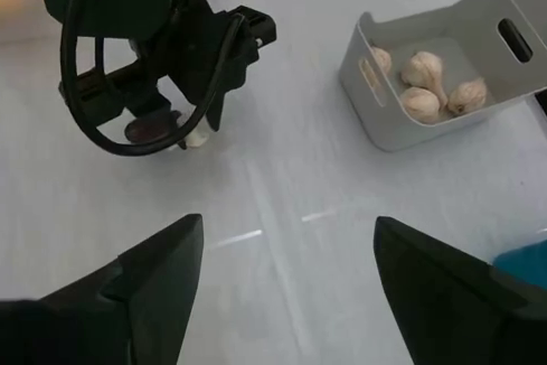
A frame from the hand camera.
The garlic bulb @ (469,95): how far in front of the fingers, along the direction the hand points? (in m) Answer: 0.313
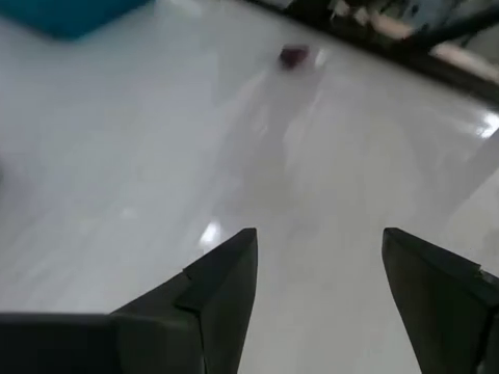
The teal basket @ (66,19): how far in front of the fingers, along the direction the hand points? (in m) Answer: 0.246
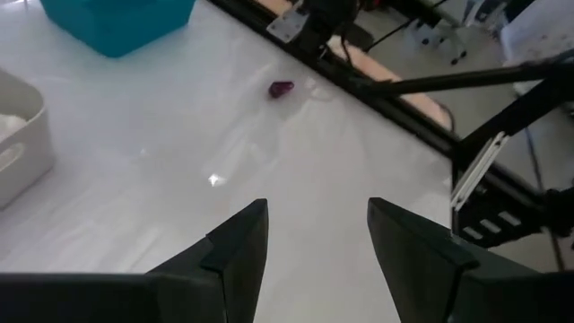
The teal basket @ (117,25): how far in front of the fingers, along the direction the hand points? (in m) Answer: 0.287
